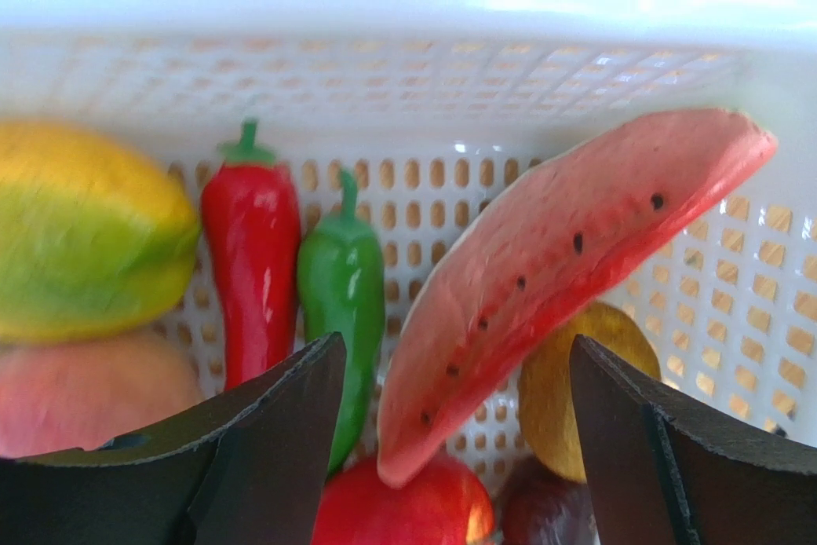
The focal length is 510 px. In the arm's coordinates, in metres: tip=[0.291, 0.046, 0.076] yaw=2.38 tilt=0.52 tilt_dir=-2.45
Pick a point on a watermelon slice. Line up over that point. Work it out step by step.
Watermelon slice: pixel (541, 272)
Spot straight below the gripper: (456, 333)
Gap right in the image: about 0.024 m
Gap up in the image: about 0.023 m
Image right, in the arm's axes = (cos(yaw), sin(yaw)) = (cos(2.38), sin(2.38)) = (-0.724, 0.690)
Image up, in the arm's axes = (-sin(yaw), cos(yaw)) = (-0.690, -0.724)
Move = gap right * image right + gap up * image up = 0.024 * (-0.724, 0.690) + 0.023 * (-0.690, -0.724) = (-0.033, 0.000) m
Target = tip + move = (0.291, 0.046) + (-0.033, 0.000) = (0.258, 0.046) m
Length of the move = sqrt((-0.033)^2 + 0.000^2) = 0.033 m
Lined up to begin with (within 0.02 m)? 0.033 >= 0.02, so no
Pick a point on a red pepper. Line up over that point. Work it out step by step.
Red pepper: pixel (247, 259)
Spot straight below the gripper: (456, 333)
Gap right in the image: about -0.070 m
Gap up in the image: about 0.017 m
Image right, in the arm's axes = (cos(yaw), sin(yaw)) = (cos(2.38), sin(2.38)) = (-0.724, 0.690)
Image up, in the arm's axes = (-sin(yaw), cos(yaw)) = (-0.690, -0.724)
Move = gap right * image right + gap up * image up = -0.070 * (-0.724, 0.690) + 0.017 * (-0.690, -0.724) = (0.039, -0.061) m
Target = tip + move = (0.291, 0.046) + (0.039, -0.061) = (0.330, -0.015) m
Length of the move = sqrt(0.039^2 + (-0.061)^2) = 0.072 m
Lined up to begin with (within 0.02 m)? 0.072 >= 0.02, so no
